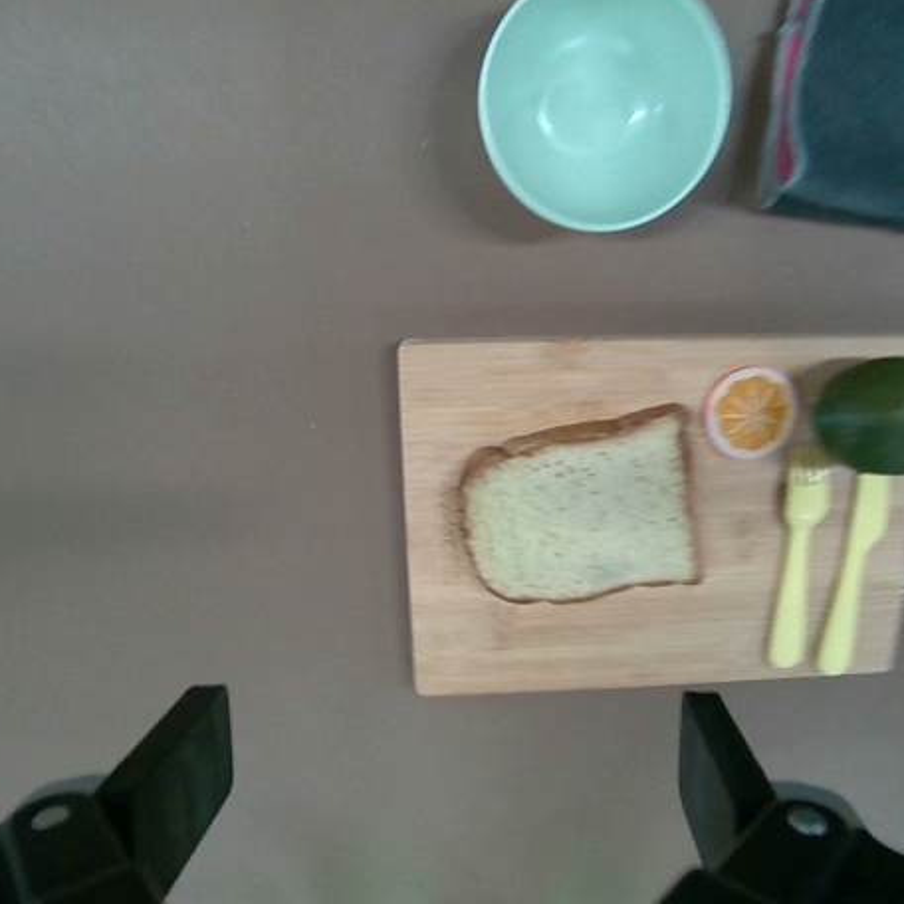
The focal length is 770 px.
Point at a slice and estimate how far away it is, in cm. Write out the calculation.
Position in the image: (575, 512)
Endpoints: (463, 527), (690, 491)
Apparent span = √((690 − 463)² + (527 − 491)²) = 230 px
True span ≈ 14.1 cm
Distance = focal length × true span ÷ apparent span = 770 × 14.1 ÷ 230 = 47.2 cm
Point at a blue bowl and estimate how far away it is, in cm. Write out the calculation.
Position in the image: (607, 72)
Endpoints: (478, 94), (730, 94)
Apparent span = 730 − 478 = 252 px
True span ≈ 12.0 cm
Distance = focal length × true span ÷ apparent span = 770 × 12.0 ÷ 252 = 36.7 cm
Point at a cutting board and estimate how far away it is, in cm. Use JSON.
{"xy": [470, 393], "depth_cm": 44.5}
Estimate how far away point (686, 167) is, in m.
0.381
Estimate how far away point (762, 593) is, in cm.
50.3
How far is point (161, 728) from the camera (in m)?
0.130
